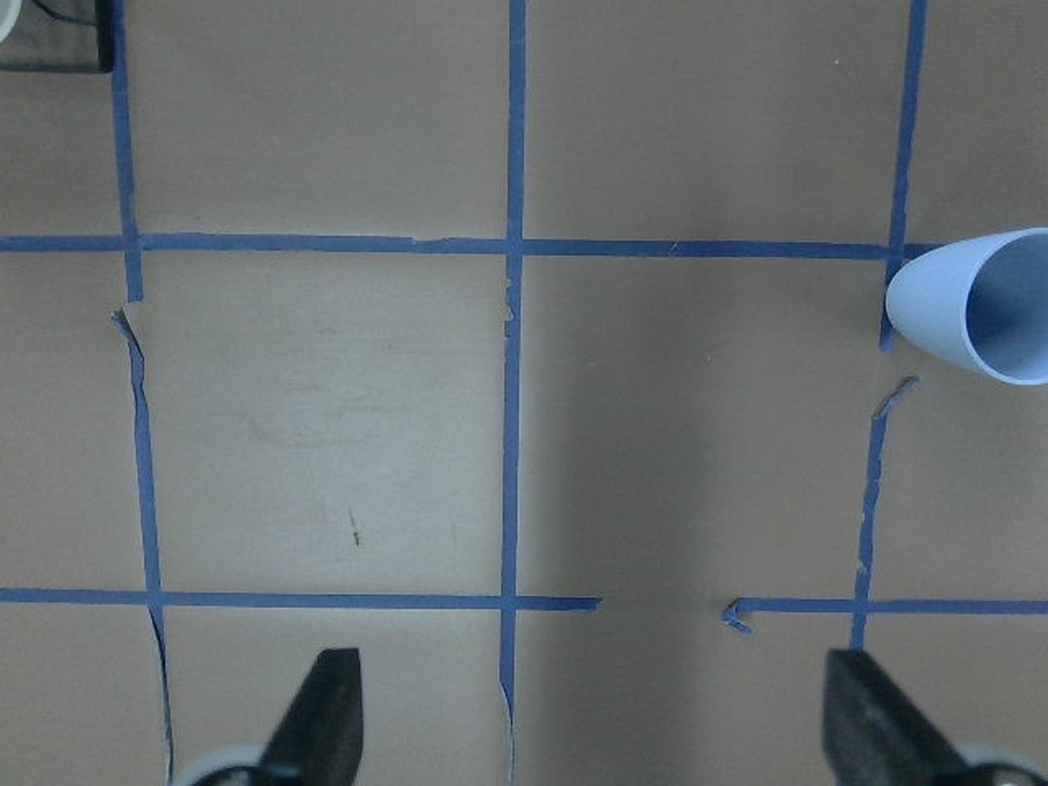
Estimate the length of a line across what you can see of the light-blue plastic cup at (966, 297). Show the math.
True size ≈ 7.0 cm
Endpoints: (966, 241), (966, 369)
Size in pixels = 369 - 241 = 128 px
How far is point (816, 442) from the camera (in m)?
0.501
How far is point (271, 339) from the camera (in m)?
0.488
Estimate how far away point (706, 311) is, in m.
0.486
